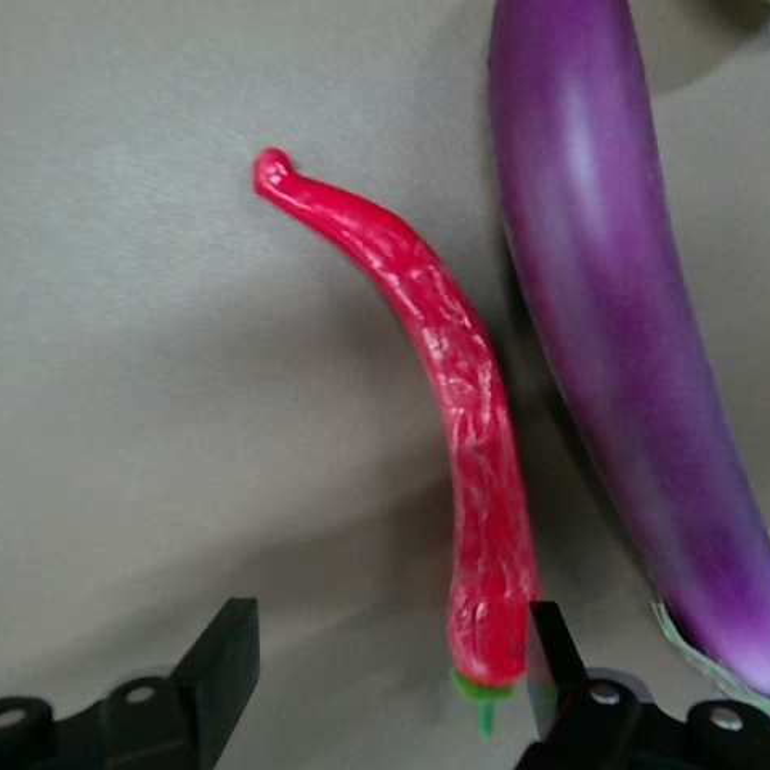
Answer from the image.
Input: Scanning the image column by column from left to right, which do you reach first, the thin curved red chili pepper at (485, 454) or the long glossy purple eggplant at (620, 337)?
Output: the thin curved red chili pepper
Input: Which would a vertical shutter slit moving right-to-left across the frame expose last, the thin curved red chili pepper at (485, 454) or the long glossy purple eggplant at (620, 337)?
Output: the thin curved red chili pepper
